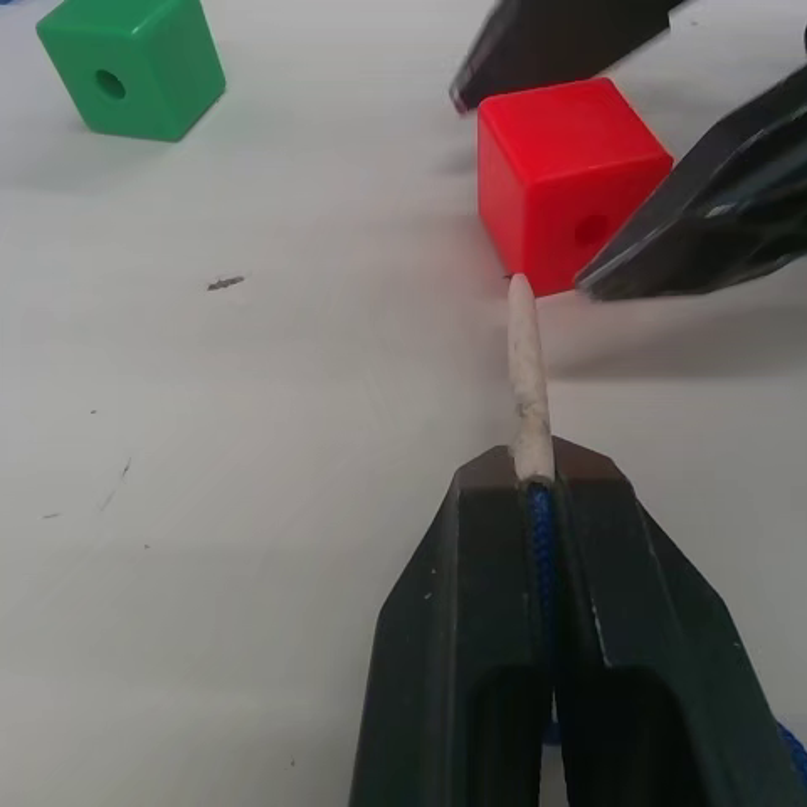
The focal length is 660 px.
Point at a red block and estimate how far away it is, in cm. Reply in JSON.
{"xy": [570, 160], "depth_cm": 11.8}
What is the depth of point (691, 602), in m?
0.065
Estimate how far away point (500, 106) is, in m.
0.129
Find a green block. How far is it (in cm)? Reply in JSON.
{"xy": [137, 63], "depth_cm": 16.1}
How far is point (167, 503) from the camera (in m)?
0.112
